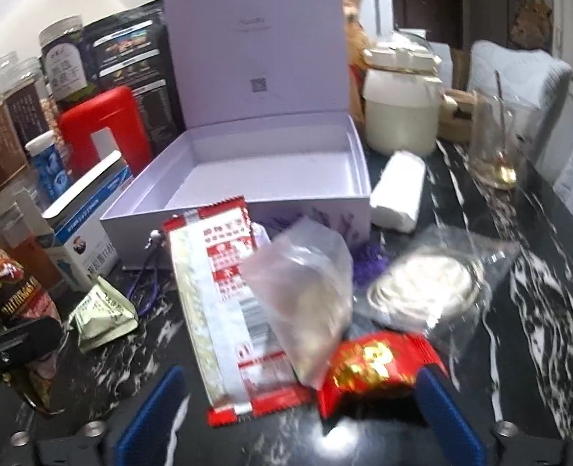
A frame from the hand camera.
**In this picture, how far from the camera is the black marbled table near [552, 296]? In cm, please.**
roughly 16.8cm

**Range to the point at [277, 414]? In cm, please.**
roughly 14.0cm

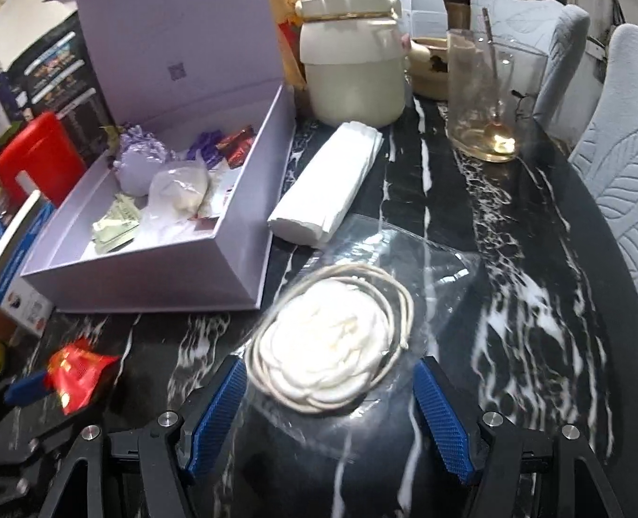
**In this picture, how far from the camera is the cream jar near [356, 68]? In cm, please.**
roughly 20.5cm

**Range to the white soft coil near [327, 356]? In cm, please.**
roughly 11.8cm

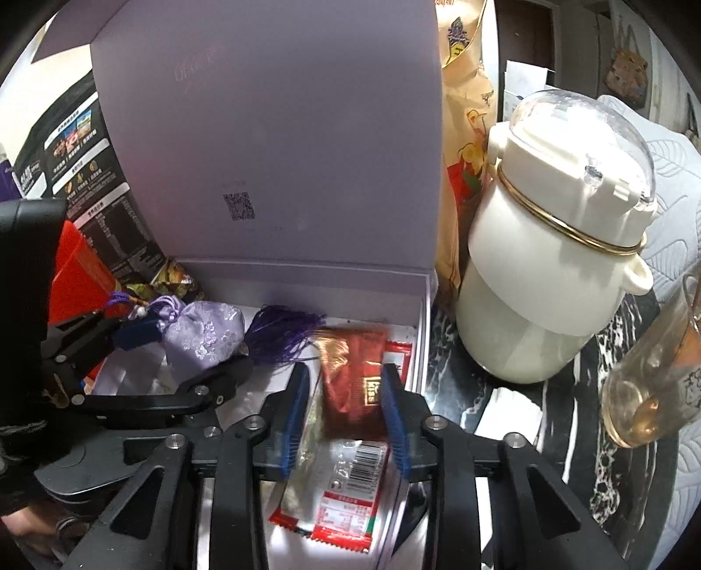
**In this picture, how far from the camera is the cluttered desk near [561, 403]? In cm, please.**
roughly 13.4cm

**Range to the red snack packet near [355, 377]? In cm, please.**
roughly 14.7cm

